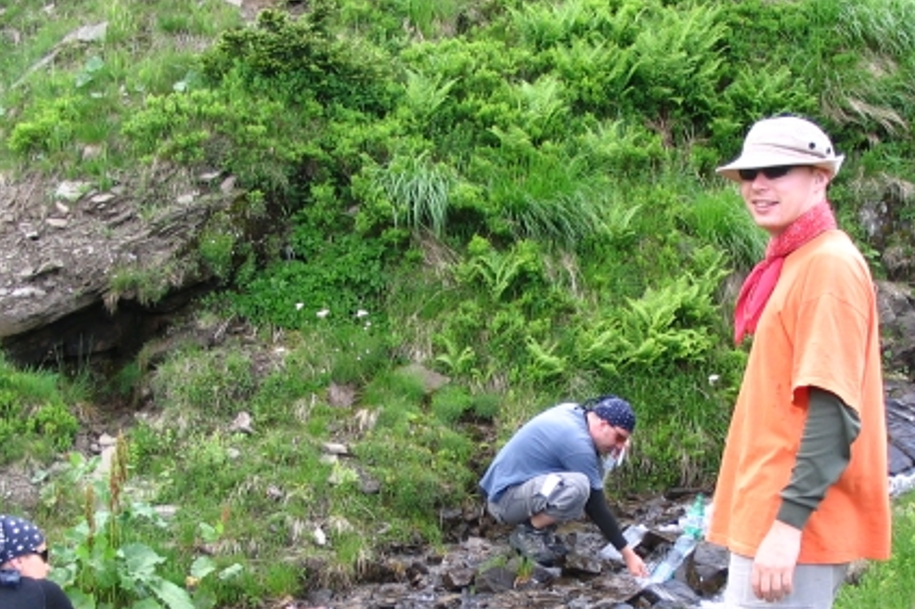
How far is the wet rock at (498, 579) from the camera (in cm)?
1003.9
